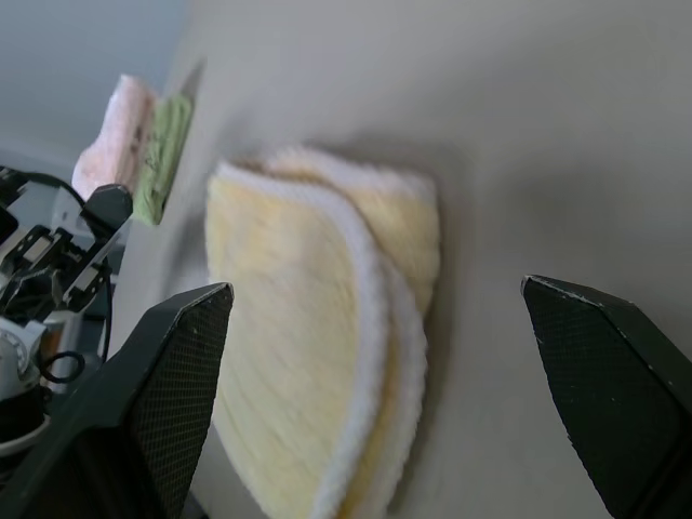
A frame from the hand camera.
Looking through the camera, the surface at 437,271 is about 140 mm away.
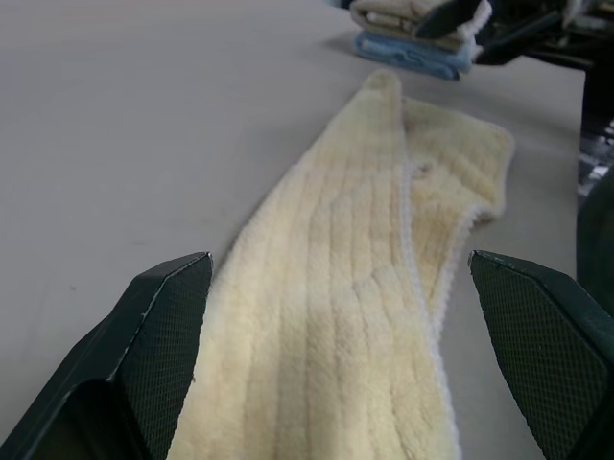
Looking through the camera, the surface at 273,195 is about 252 mm away.
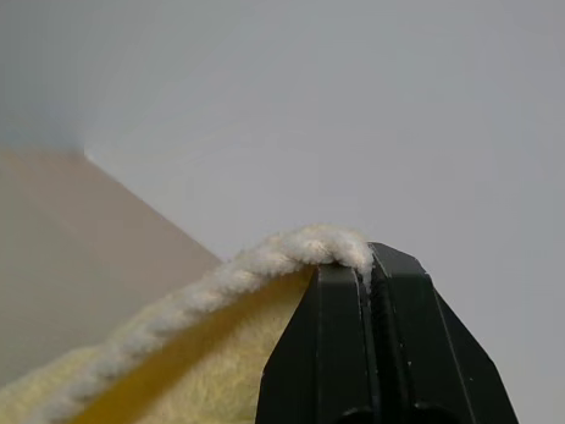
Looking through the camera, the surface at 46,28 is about 871 mm away.
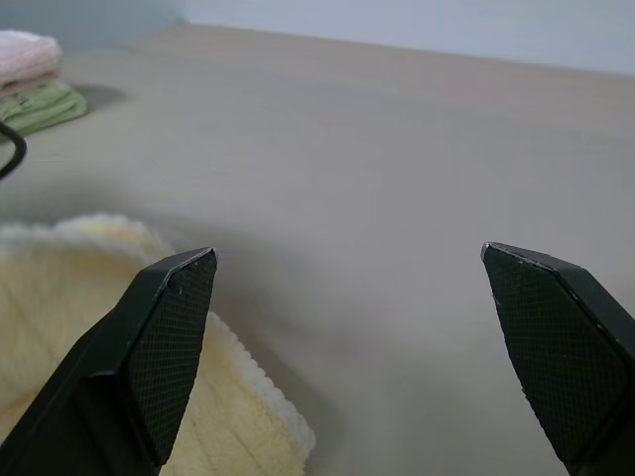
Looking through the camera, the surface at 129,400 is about 60 mm away.
